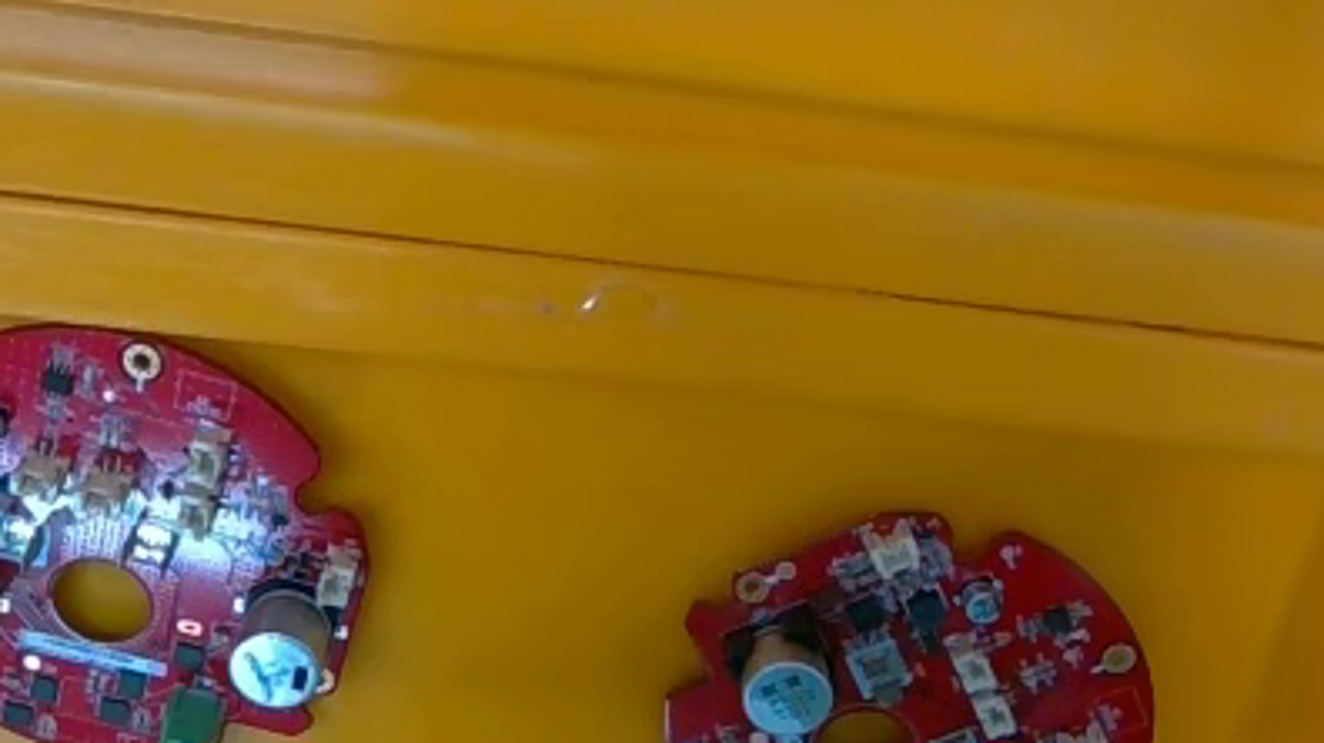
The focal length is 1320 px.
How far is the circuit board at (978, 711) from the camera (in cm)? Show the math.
True span ≈ 9.2 cm
Endpoints: (666, 739), (1153, 696)
Apparent span = √((1153 - 666)² + (739 - 696)²) = 489 px
Depth = focal length × true span / apparent span = 1320 × 9.2 / 489 = 24.8 cm
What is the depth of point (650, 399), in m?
0.237
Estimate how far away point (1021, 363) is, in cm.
17.2
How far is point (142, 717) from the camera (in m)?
0.254
